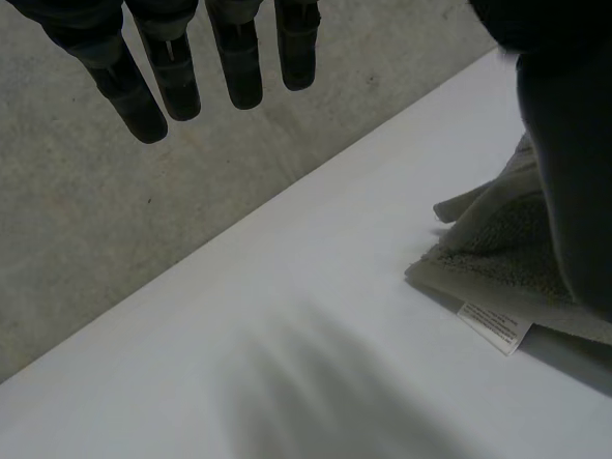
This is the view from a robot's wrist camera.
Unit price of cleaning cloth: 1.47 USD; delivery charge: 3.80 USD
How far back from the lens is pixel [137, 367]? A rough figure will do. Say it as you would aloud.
Thirty-nine centimetres.
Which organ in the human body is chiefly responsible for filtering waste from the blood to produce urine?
The kidney
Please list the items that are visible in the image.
Black robotic fingers, grey cloth, printed tag, white surface, grey floor
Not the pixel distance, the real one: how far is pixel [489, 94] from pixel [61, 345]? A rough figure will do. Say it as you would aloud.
Seventy centimetres.
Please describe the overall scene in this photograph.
A black robotic hand with several fingers reaches in from the top of the view, above a white surface and a speckled grey floor. A grey, fluffy cloth with a printed tag lies on the white surface at the right, partly hidden by a dark object. Soft shadows fall across the lower part of the white surface.
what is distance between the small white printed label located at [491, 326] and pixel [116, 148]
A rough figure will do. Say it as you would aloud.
Fifty-two centimetres.
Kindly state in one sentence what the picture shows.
The picture shows black robotic fingers above the edge of a white surface on which a grey cloth is resting.
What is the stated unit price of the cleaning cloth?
1.47 USD
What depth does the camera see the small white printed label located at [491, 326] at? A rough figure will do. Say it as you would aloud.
Twenty-three centimetres.
